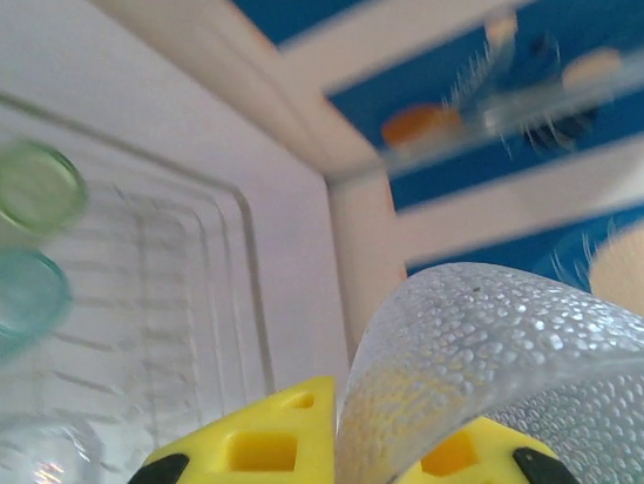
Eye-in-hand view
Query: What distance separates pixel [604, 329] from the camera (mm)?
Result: approx. 60mm
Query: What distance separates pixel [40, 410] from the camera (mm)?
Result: approx. 387mm
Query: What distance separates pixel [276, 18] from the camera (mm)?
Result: approx. 636mm
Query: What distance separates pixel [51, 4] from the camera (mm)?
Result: approx. 505mm
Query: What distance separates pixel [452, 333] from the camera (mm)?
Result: approx. 69mm
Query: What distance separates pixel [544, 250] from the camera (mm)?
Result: approx. 826mm
